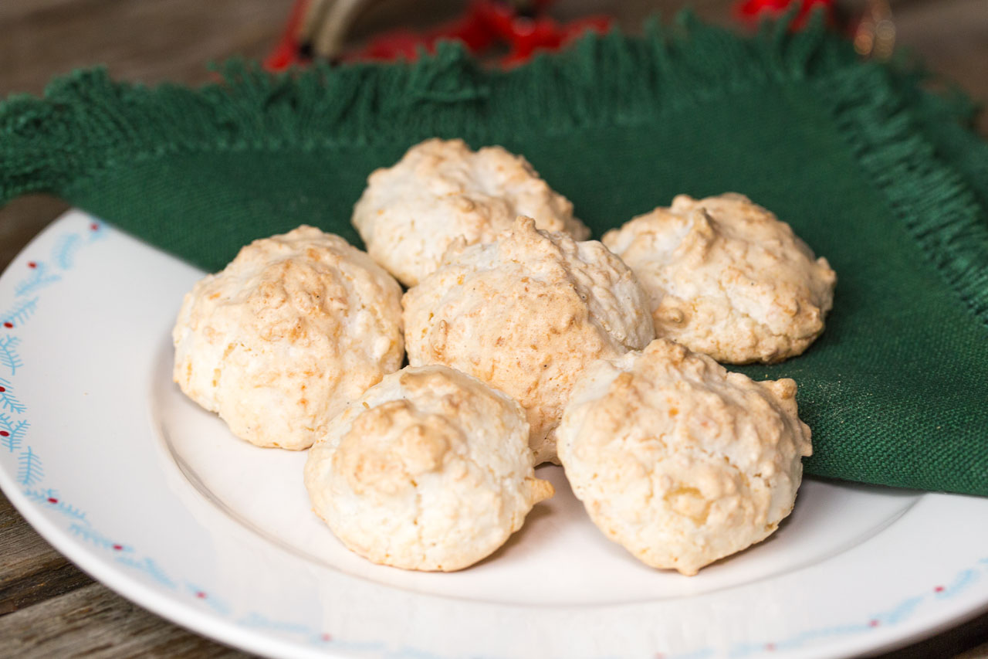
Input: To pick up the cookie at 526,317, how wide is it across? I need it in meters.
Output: About 0.050 m.
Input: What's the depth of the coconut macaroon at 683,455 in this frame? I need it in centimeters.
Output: The coconut macaroon at 683,455 sits about 28.2 cm away.
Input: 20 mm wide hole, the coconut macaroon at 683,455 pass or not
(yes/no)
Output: No.
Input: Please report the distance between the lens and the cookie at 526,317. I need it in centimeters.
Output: Roughly 30.4 cm.
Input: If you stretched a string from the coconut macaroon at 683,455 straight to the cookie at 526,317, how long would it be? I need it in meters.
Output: Roughly 0.045 m in a straight line.
